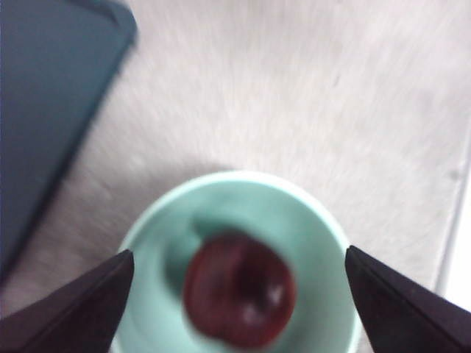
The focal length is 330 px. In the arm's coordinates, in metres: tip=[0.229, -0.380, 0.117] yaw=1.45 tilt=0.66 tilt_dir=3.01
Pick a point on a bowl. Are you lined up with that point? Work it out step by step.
Bowl: pixel (320, 228)
Spot straight below the gripper: (242, 263)
Gap right in the picture: about 0.040 m
Gap up in the picture: about 0.018 m
Picture right, in the arm's axes = (cos(yaw), sin(yaw)) = (cos(1.45), sin(1.45)) = (0.121, 0.993)
Picture up, in the arm's axes = (-sin(yaw), cos(yaw)) = (-0.993, 0.121)
Move = gap right * picture right + gap up * picture up = 0.040 * (0.121, 0.993) + 0.018 * (-0.993, 0.121) = (-0.013, 0.042) m
Target = tip + move = (0.229, -0.380) + (-0.013, 0.042) = (0.216, -0.338) m
Distance to move = sqrt((-0.013)^2 + 0.042^2) = 0.044 m
Lined up (within 0.02 m)? 0.044 >= 0.02, so no
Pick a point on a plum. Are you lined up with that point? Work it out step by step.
Plum: pixel (240, 290)
Spot straight below the gripper: (242, 263)
Gap right in the picture: about -0.002 m
Gap up in the picture: about -0.012 m
Picture right, in the arm's axes = (cos(yaw), sin(yaw)) = (cos(1.45), sin(1.45)) = (0.121, 0.993)
Picture up, in the arm's axes = (-sin(yaw), cos(yaw)) = (-0.993, 0.121)
Move = gap right * picture right + gap up * picture up = -0.002 * (0.121, 0.993) + (-0.012) * (-0.993, 0.121) = (0.012, -0.003) m
Target = tip + move = (0.229, -0.380) + (0.012, -0.003) = (0.241, -0.383) m
Distance to move = sqrt(0.012^2 + (-0.003)^2) = 0.012 m
Lined up (within 0.02 m)? 0.012 < 0.02, so yes
